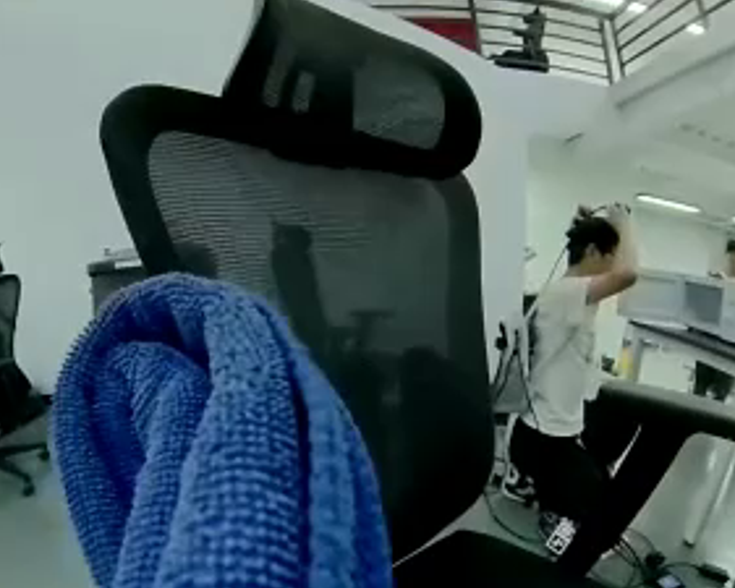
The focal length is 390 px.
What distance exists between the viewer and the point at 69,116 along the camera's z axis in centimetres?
211.2

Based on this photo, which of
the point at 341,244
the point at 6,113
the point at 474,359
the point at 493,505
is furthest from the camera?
the point at 6,113

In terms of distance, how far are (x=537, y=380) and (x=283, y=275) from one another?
1.45 m

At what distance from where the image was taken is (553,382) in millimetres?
1545

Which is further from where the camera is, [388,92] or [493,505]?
[493,505]

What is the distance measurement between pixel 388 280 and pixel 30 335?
2.96 m

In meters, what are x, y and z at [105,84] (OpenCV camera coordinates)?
(-1.470, -1.447, 2.128)

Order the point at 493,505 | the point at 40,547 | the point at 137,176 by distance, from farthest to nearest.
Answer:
1. the point at 493,505
2. the point at 40,547
3. the point at 137,176

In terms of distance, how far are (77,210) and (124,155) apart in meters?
2.55

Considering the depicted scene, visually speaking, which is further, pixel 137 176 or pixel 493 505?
pixel 493 505

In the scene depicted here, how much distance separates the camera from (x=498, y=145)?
2.42 m

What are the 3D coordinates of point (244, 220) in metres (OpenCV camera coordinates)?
(-0.099, -0.065, 0.334)

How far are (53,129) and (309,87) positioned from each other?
274.5 cm

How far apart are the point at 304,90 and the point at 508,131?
7.660 feet

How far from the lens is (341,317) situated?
1.291ft

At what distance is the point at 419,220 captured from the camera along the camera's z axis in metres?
0.53

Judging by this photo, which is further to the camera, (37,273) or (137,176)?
(37,273)

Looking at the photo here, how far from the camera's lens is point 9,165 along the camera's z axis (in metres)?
2.09

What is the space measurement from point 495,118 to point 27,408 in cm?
347.5

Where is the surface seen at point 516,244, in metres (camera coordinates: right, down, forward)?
(0.856, -0.300, 2.462)

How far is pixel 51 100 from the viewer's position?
209.4cm

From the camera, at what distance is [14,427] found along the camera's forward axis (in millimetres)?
1745

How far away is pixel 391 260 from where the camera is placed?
477 millimetres
